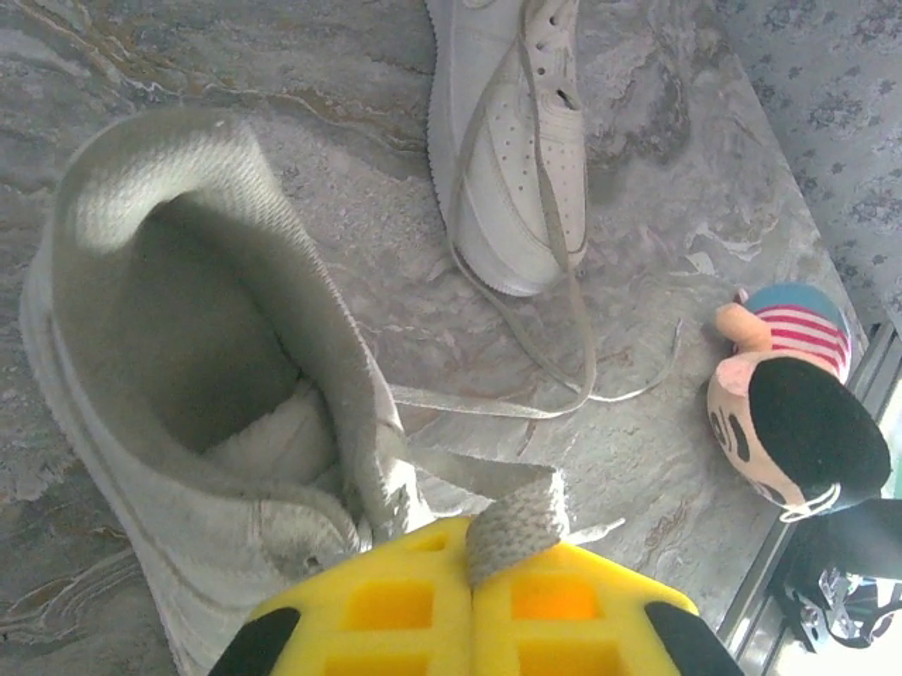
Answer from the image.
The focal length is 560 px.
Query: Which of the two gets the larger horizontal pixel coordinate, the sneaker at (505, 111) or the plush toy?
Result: The plush toy.
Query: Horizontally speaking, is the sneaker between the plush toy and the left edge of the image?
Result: Yes.
